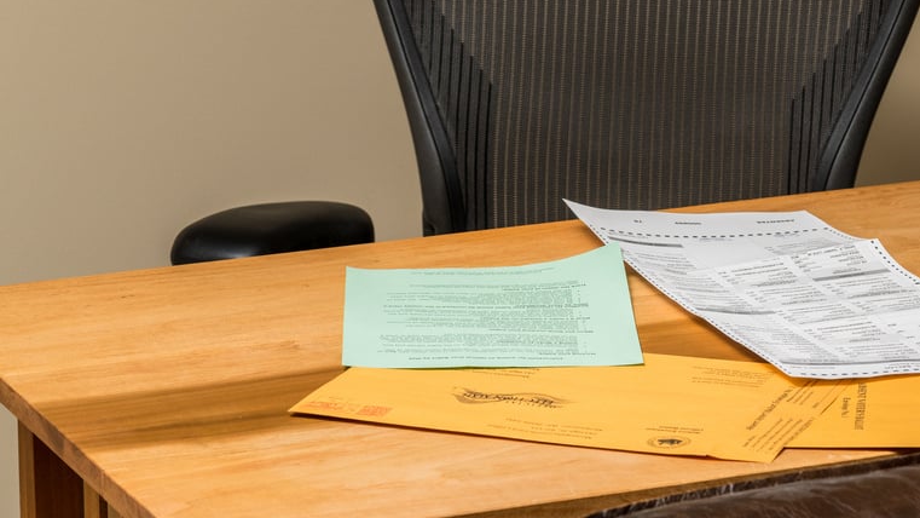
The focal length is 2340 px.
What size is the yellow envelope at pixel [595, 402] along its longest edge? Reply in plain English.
Along its longest axis, the yellow envelope at pixel [595, 402] measures 0.35 m.
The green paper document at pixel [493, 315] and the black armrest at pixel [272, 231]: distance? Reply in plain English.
Measured in 3D, the distance from the green paper document at pixel [493, 315] to the black armrest at pixel [272, 231] is 0.36 m.
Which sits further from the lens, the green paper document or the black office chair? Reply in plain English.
Depth comparison of the black office chair and the green paper document: the farther is the black office chair.
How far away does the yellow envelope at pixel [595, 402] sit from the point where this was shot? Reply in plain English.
The yellow envelope at pixel [595, 402] sits 1.54 m from the camera.
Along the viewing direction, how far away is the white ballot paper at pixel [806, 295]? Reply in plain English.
From the viewpoint of this photo, the white ballot paper at pixel [806, 295] is 1.71 m away.
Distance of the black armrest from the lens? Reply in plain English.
From the look of it, the black armrest is 1.98 m from the camera.
